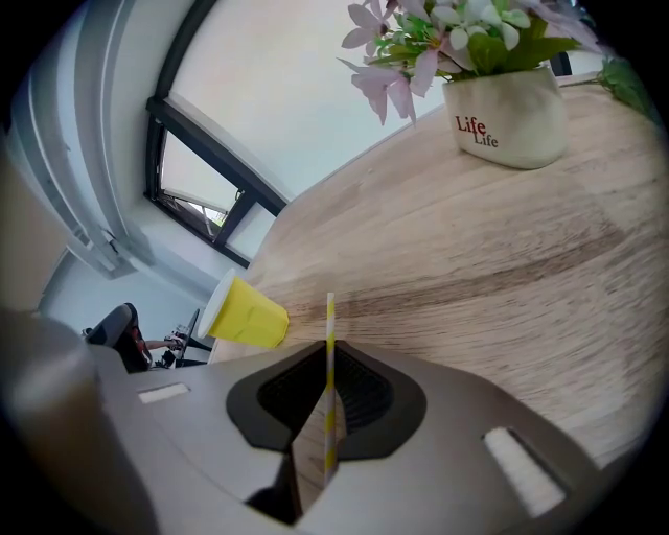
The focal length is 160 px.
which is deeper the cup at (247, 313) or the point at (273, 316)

the point at (273, 316)

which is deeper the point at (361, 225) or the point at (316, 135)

the point at (316, 135)

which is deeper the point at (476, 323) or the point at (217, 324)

the point at (217, 324)

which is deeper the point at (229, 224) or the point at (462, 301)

the point at (229, 224)

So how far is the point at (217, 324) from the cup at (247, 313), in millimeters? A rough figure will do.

27 millimetres

